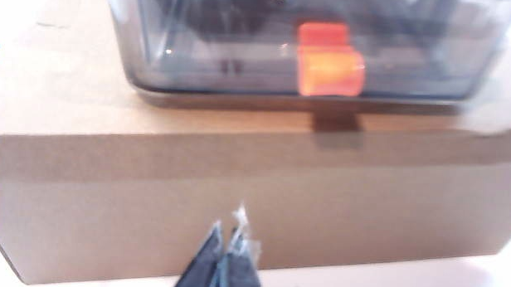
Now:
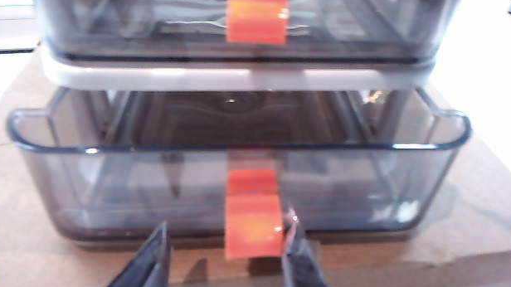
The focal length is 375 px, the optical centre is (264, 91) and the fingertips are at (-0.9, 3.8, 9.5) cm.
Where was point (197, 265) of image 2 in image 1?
[263, 122]
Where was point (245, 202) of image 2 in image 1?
[320, 49]
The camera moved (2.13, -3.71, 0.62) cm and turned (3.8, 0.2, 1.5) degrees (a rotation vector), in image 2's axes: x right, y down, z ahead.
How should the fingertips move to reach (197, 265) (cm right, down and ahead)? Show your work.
In image 1: (263, 122)
Lens distortion: small
Without the rotation = (263, 122) rotated by (-3.8, -0.2, -1.5) degrees = (263, 147)
Shift in y = 147 − 265 = -118 px
Pixels from centre = 147 − 91 = 56 px
Depth = (focal length × move down − pixels from centre × move ahead) / shift = (375 × (-3.71) − 56 × 0.62) / (-118) = (-1391.25 − 34.72) / (-118) = -1425.97 / (-118) = 12.1 cm
Right of the camera = (x − centre x) × depth / focal length = (197 − 264) × 12.1 / 375 = -2.2 cm
Down from the camera = (y − centre y) × depth / focal length = (265 − 91) × 12.1 / 375 = 5.6 cm
From the fingertips = (right, down, depth) − fingertips = (-2.2, 5.6, 12.1) − (-0.9, 3.8, 9.5) = (-1.3, 1.8, 2.6) cm
Would the fingertips close on that exact spot? no
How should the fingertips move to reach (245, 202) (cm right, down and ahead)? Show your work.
In image 1: (320, 49)
Lens distortion: small
Without the rotation = (320, 49) rotated by (-3.8, -0.2, -1.5) degrees = (318, 73)
Shift in y = 73 − 202 = -129 px
Pixels from centre = 73 − 91 = -18 px
Depth = (focal length × move down − pixels from centre × move ahead) / shift = (375 × (-3.71) − (-18) × 0.62) / (-129) = (-1391.25 − (-11.16)) / (-129) = -1380.09 / (-129) = 10.7 cm
Right of the camera = (x − centre x) × depth / focal length = (245 − 264) × 10.7 / 375 = -0.5 cm
Down from the camera = (y − centre y) × depth / focal length = (202 − 91) × 10.7 / 375 = 3.2 cm
From the fingertips = (right, down, depth) − fingertips = (-0.5, 3.2, 10.7) − (-0.9, 3.8, 9.5) = (0.4, -0.6, 1.2) cm
Would the fingertips close on that exact spot? maybe
